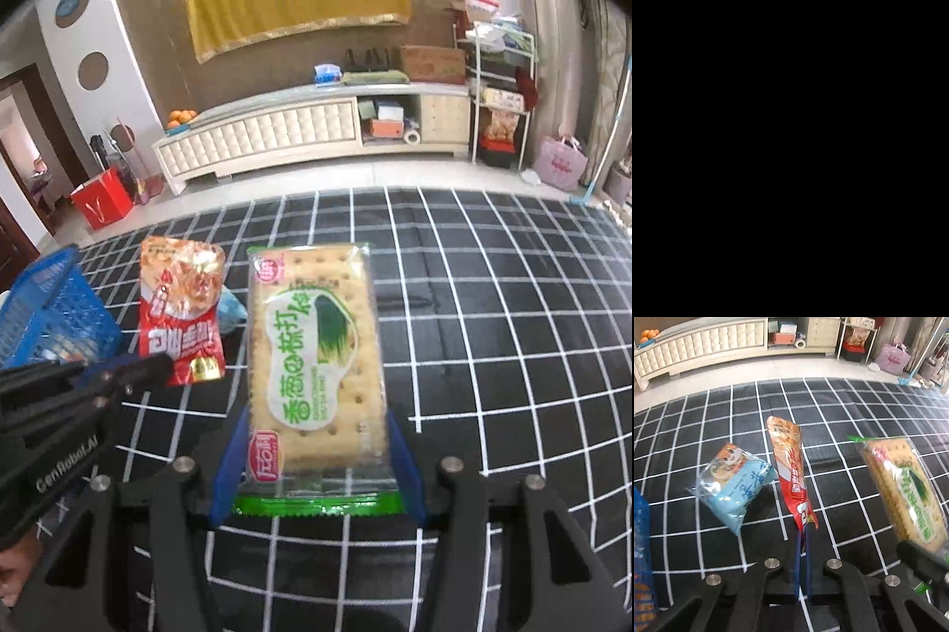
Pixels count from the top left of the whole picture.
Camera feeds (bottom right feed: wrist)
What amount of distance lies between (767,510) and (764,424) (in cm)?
13.6

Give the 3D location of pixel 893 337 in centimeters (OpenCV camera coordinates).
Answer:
(86.1, -119.7, 111.9)

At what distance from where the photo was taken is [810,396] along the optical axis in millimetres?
321

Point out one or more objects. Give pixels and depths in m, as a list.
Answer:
- light blue snack bag (735, 486): 0.185 m
- red snack packet (792, 470): 0.110 m
- metal rack (844, 321): 1.044 m
- long white cabinet (725, 342): 1.049 m

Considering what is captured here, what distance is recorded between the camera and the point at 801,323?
108.7 cm

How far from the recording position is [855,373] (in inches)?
48.11

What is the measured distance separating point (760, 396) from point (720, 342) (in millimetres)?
1177

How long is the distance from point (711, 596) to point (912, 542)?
10.8 centimetres

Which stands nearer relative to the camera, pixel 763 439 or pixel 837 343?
pixel 763 439

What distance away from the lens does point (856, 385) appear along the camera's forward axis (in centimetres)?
36.1

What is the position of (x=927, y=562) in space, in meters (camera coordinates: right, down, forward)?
(0.073, 0.048, 0.074)

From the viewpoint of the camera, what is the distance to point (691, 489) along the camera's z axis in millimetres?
215

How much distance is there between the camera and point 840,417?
29.7 centimetres

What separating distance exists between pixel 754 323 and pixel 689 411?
1.165 m

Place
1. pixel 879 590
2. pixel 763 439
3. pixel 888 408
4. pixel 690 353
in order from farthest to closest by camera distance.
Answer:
pixel 690 353, pixel 888 408, pixel 763 439, pixel 879 590

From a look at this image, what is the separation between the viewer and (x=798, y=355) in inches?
51.68

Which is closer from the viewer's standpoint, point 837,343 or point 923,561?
point 923,561

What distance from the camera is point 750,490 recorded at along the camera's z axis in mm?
183
